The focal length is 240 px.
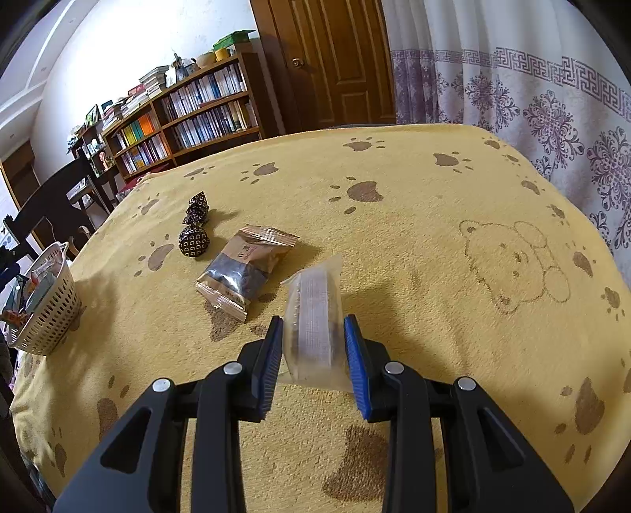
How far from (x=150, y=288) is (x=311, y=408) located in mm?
204

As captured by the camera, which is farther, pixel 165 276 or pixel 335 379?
pixel 165 276

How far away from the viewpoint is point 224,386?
2.62 inches

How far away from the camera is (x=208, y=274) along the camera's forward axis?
191 millimetres

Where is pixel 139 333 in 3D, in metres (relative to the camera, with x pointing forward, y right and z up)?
(0.175, -0.162, -0.068)

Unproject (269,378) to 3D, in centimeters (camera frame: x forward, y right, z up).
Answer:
(8.1, -1.6, -4.4)

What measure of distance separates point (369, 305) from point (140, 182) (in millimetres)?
603

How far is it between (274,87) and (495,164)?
1.586m

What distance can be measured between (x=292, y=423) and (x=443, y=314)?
0.114m

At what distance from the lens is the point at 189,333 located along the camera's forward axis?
16.8 centimetres

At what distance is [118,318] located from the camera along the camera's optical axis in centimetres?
19.2

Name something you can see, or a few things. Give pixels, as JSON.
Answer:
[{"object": "clear packet", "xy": [314, 316]}]

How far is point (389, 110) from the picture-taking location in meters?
1.324

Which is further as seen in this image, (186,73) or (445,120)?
(186,73)

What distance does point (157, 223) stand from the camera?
303mm

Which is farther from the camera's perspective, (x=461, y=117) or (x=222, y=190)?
(x=461, y=117)

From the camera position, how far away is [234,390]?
2.74 inches

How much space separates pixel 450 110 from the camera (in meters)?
0.706
